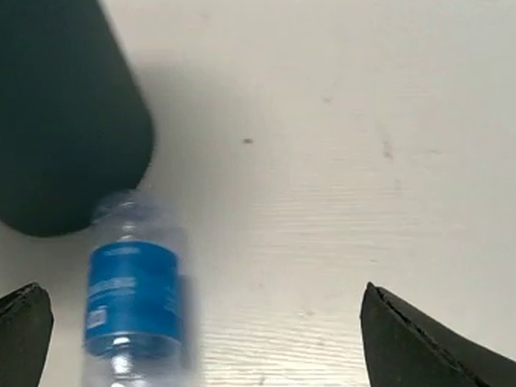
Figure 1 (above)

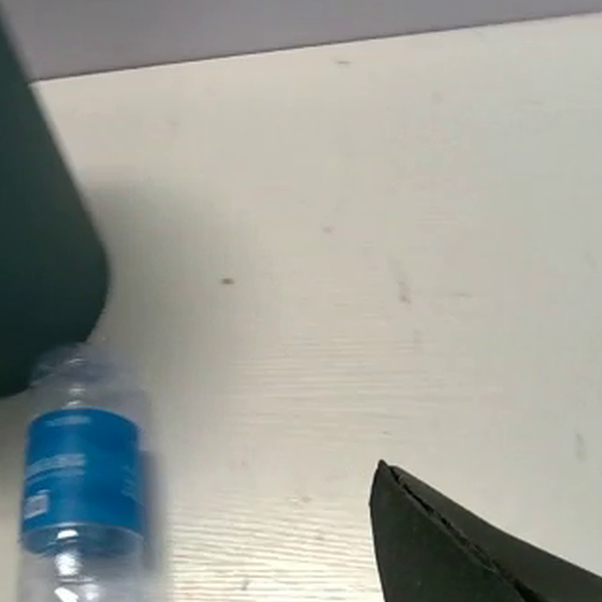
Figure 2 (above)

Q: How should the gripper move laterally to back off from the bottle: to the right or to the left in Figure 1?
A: right
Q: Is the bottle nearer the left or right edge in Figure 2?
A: left
